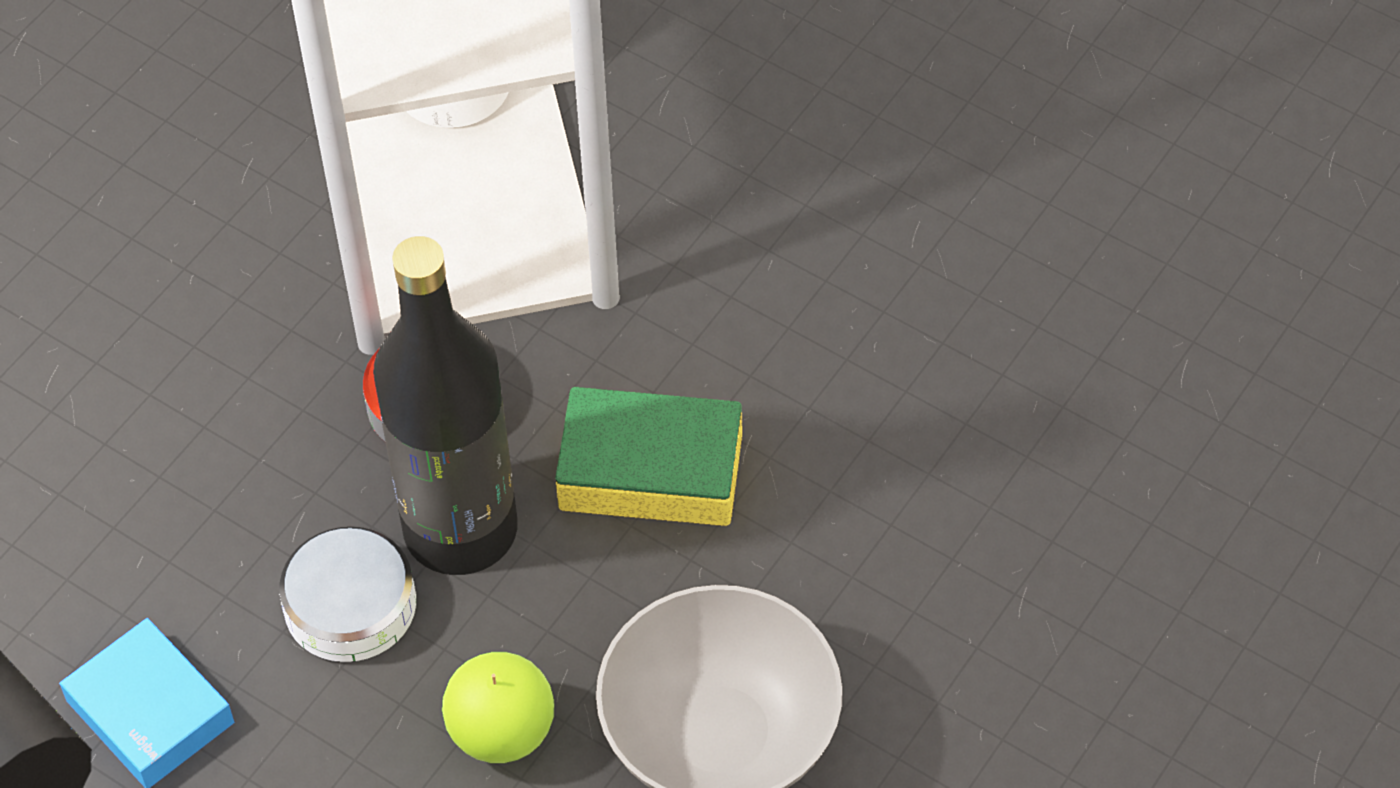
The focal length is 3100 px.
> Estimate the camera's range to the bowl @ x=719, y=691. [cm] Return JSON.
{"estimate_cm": 197}
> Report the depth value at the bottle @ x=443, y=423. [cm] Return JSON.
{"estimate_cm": 187}
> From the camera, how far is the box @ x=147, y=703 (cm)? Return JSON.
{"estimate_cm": 195}
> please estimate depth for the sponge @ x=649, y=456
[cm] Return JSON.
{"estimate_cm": 202}
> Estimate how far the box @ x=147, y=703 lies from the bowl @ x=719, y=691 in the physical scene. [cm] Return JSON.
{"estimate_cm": 36}
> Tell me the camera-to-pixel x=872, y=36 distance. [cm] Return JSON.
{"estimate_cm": 227}
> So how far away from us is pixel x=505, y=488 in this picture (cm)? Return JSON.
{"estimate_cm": 198}
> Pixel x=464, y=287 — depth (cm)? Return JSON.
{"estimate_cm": 214}
